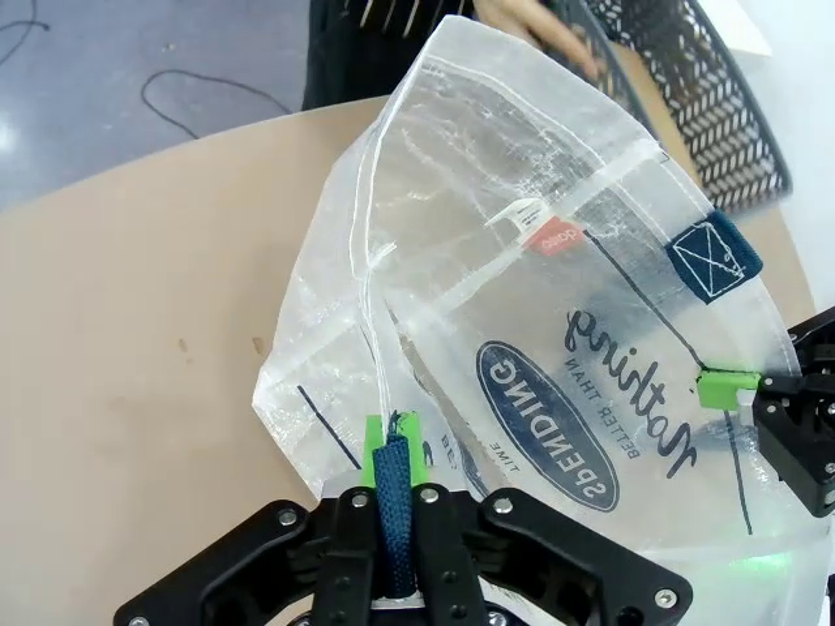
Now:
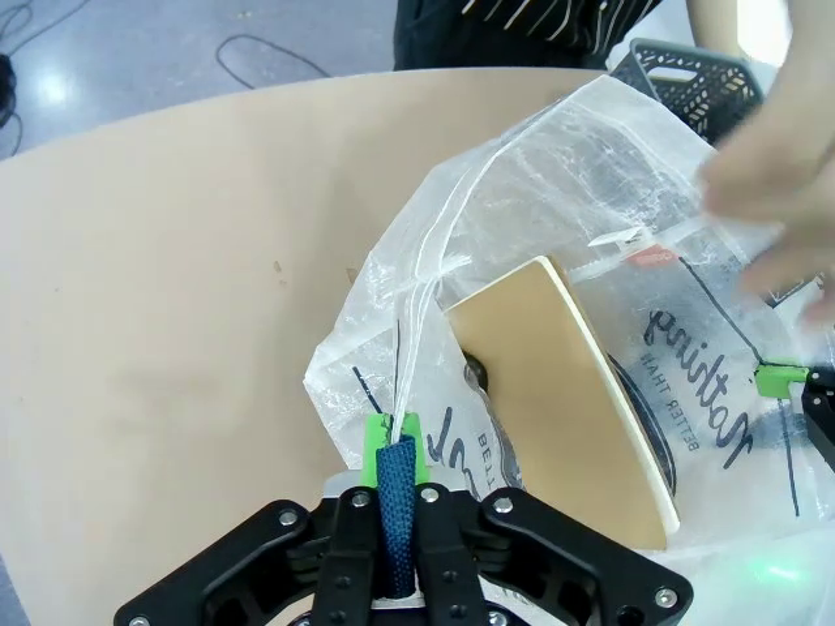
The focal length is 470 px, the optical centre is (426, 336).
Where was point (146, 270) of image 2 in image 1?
[61, 363]
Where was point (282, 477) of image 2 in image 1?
hidden
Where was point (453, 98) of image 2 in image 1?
[351, 136]
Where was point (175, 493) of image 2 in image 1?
[121, 578]
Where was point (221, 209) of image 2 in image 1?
[122, 291]
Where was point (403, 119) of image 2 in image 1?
[299, 167]
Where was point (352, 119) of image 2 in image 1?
[246, 175]
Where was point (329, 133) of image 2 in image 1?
[223, 194]
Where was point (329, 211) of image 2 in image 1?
[229, 280]
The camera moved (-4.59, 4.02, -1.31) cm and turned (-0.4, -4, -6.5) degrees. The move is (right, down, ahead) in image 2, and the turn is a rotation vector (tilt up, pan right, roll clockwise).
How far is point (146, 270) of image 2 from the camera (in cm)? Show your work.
In image 1: (61, 363)
Lens distortion: too large to triangulate
Depth ≈ 32.9 cm
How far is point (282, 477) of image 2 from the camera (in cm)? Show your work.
In image 1: hidden, so can't triangulate
Depth ≈ 33.5 cm
